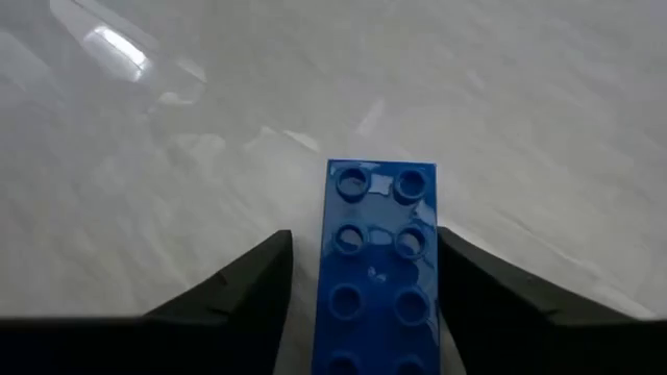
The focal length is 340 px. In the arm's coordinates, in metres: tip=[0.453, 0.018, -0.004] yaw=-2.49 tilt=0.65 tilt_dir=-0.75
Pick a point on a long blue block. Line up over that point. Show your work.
Long blue block: pixel (377, 259)
Spot straight below the gripper: (366, 245)
Error right in the picture ≈ 0.004 m
Error up in the picture ≈ -0.007 m
Picture right, in the arm's axes = (cos(yaw), sin(yaw)) = (cos(-2.49), sin(-2.49)) = (-0.795, -0.606)
Picture up, in the arm's axes = (-sin(yaw), cos(yaw)) = (0.606, -0.795)
Move = error right * picture right + error up * picture up = 0.004 * (-0.795, -0.606) + (-0.007) * (0.606, -0.795) = (-0.007, 0.003) m
Target = tip + move = (0.453, 0.018) + (-0.007, 0.003) = (0.446, 0.021) m
Length of the move = sqrt((-0.007)^2 + 0.003^2) = 0.008 m
Lined up before the move (within 0.02 m)? 0.008 < 0.02, so yes
